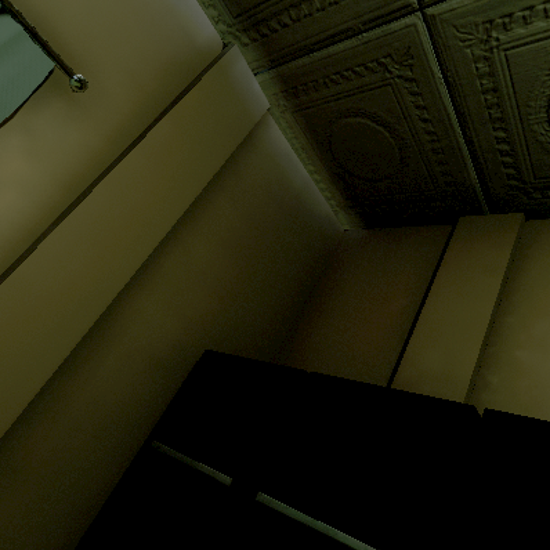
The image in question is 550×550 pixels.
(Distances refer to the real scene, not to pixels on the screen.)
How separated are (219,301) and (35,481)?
92 cm

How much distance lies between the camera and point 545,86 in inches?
56.9

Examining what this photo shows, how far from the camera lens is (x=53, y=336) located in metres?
1.55

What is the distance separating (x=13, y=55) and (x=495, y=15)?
1.49 meters

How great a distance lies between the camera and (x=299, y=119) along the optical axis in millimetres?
2171

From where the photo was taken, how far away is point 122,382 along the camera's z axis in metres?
1.76

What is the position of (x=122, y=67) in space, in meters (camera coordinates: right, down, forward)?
(-0.54, -0.75, 1.75)

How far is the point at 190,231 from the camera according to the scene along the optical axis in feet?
6.39

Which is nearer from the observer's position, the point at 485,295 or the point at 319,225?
the point at 485,295

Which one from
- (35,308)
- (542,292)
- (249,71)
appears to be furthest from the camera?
(249,71)

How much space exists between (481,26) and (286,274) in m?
1.38

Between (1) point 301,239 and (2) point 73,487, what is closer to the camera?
(2) point 73,487

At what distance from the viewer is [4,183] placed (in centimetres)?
151

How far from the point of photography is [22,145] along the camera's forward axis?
1.54m

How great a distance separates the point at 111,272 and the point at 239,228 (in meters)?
0.65

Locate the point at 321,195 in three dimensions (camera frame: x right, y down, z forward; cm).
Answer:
(28, -45, 252)

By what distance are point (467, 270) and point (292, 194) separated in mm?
989

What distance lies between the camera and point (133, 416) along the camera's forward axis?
5.85ft

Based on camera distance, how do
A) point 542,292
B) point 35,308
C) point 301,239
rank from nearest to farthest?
point 35,308 → point 542,292 → point 301,239

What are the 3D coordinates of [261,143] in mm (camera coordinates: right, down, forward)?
(-49, -636, 2214)

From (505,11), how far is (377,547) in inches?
67.7

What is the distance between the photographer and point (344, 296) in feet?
7.48

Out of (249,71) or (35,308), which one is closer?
(35,308)
